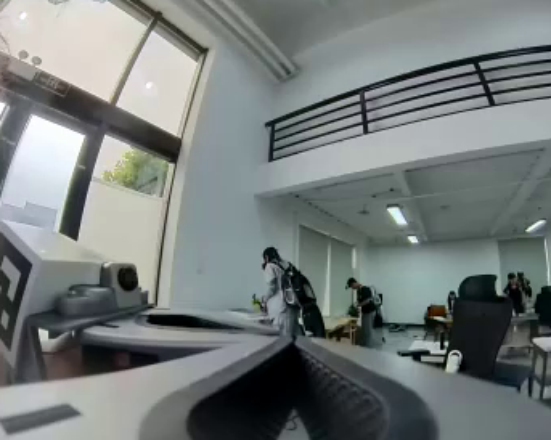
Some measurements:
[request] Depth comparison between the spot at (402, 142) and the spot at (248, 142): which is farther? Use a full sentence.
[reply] Of the spot at (402, 142) and the spot at (248, 142), the more distant from the viewpoint is the spot at (248, 142).
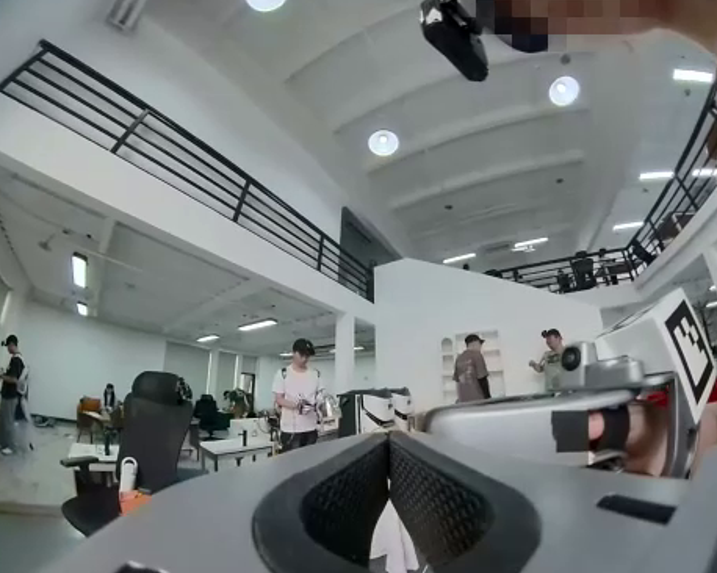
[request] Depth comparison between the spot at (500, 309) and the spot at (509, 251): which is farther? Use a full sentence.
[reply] Of the spot at (500, 309) and the spot at (509, 251), the more distant from the viewpoint is the spot at (509, 251).
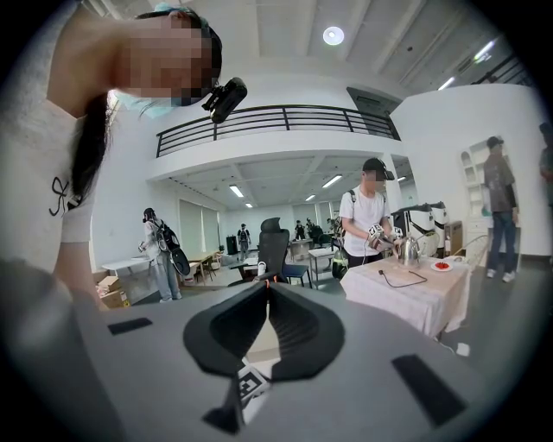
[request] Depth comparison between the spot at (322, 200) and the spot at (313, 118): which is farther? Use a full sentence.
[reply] Of the spot at (322, 200) and the spot at (313, 118), the more distant from the viewpoint is the spot at (322, 200).
